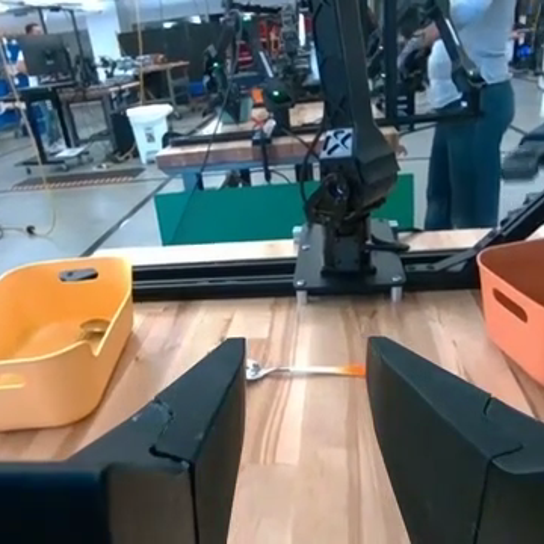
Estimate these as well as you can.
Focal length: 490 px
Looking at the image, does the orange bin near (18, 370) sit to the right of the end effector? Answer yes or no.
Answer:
No
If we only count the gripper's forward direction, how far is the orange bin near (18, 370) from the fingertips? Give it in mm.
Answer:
Looks like 229 millimeters.
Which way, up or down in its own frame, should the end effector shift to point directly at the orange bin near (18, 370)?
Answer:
It's down.
